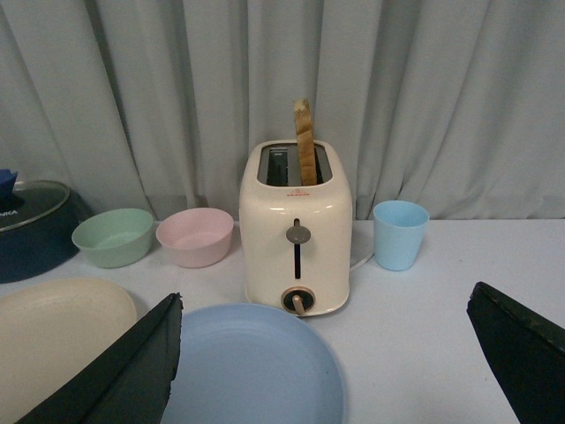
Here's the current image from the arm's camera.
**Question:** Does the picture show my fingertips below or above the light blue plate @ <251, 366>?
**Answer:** Above.

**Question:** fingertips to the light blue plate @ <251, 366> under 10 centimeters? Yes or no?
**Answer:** No.

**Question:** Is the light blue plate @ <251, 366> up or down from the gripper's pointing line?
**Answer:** Down.

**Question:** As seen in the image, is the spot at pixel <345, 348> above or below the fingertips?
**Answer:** Below.

